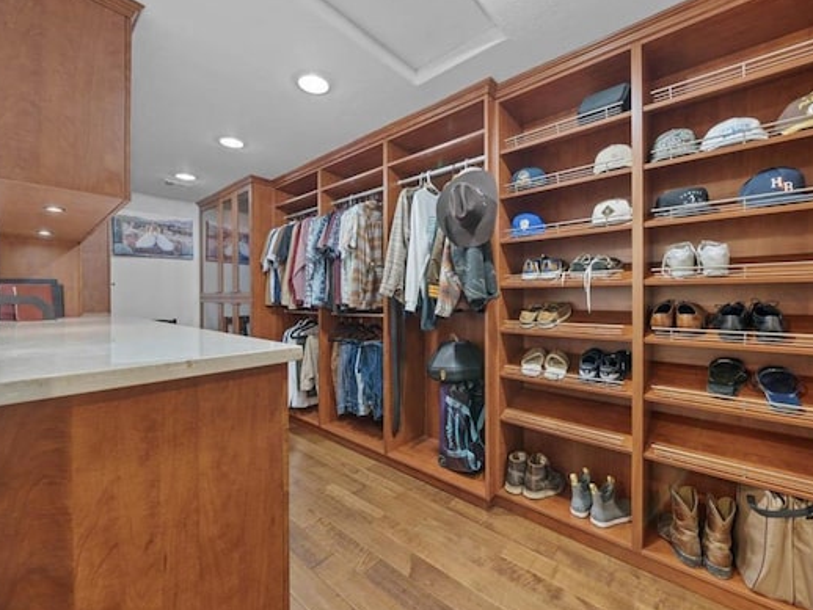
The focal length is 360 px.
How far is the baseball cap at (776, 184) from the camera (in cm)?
123.1
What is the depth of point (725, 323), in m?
1.309
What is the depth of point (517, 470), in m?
1.816
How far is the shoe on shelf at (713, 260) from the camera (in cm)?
131.0
